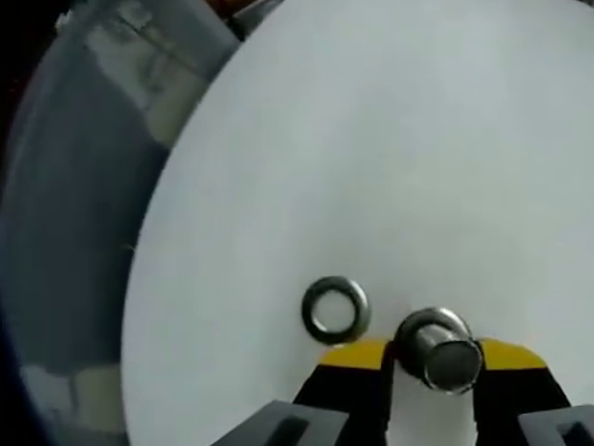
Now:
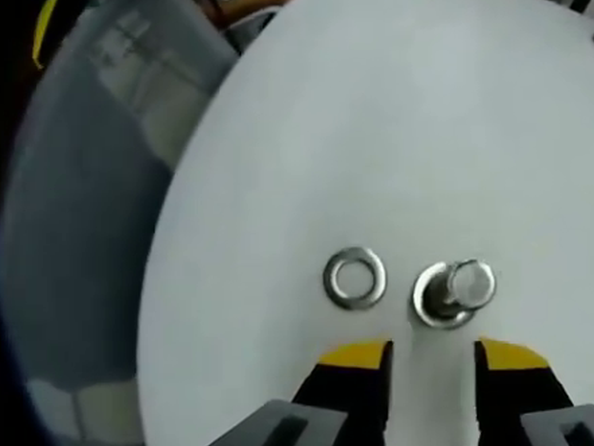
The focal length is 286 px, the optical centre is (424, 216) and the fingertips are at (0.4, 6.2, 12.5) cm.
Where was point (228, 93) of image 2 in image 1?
[226, 82]
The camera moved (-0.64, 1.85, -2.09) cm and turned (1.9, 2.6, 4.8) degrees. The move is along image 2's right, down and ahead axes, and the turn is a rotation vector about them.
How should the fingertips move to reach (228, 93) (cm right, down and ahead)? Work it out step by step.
Same point in image 1: (226, 82)
Lens distortion: too large to triangulate
Depth by eye ≈ 19.3 cm
Right of the camera ≈ -17.6 cm
Down from the camera ≈ -11.0 cm
Offset = (right, down, depth) - fingertips = (-17.6, -11.0, 19.3) - (0.4, 6.2, 12.5) = (-18.0, -17.2, 6.8) cm
Would the fingertips close on that exact spot? no
